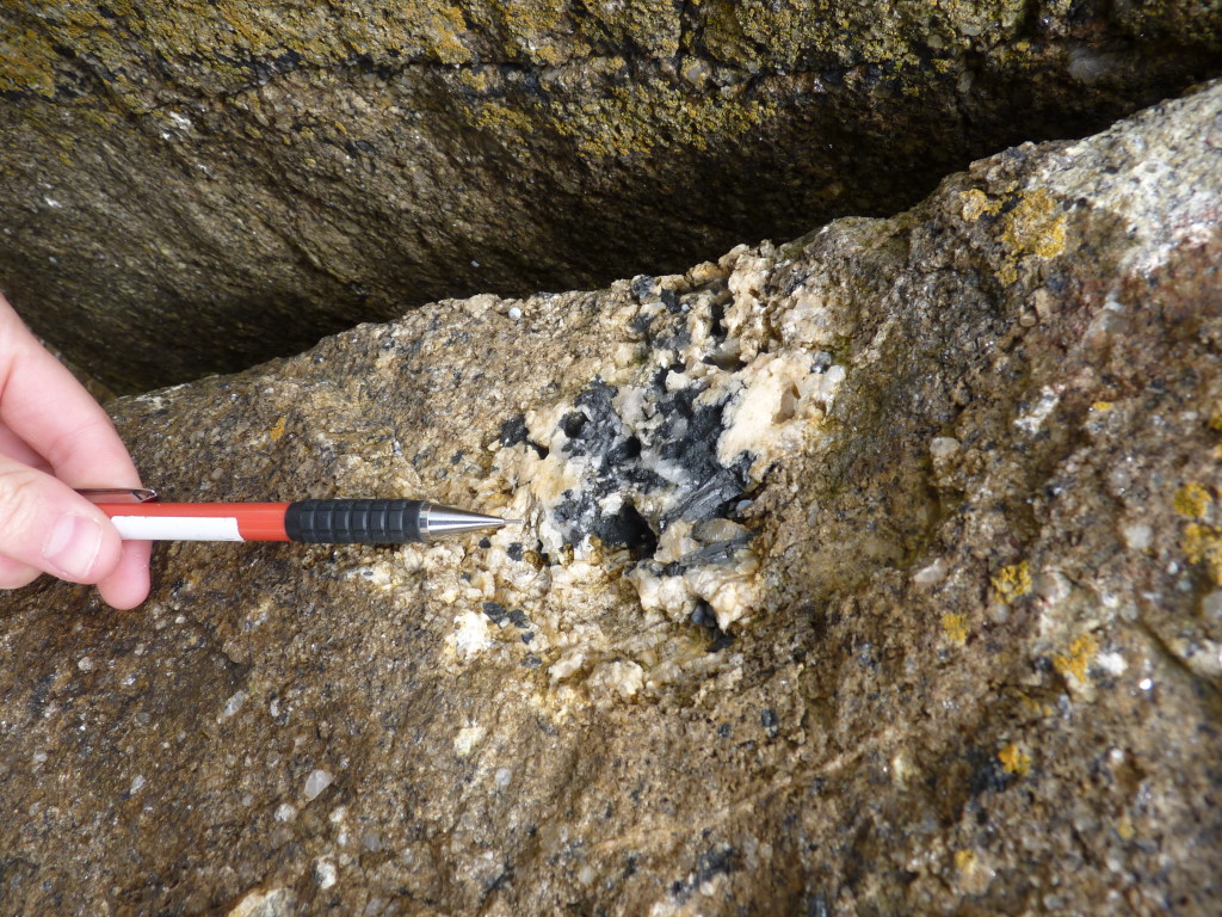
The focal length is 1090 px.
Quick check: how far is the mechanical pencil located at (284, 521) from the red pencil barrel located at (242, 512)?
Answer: 1.2 cm
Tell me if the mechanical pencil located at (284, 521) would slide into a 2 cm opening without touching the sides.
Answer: yes
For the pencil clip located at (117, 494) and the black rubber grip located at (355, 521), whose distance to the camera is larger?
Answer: the pencil clip
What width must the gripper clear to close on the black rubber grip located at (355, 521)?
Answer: 1.0 cm
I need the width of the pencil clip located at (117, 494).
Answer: 0.4 cm
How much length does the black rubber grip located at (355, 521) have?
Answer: 3.2 cm
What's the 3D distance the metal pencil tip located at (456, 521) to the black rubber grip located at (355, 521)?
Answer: 2.4 cm
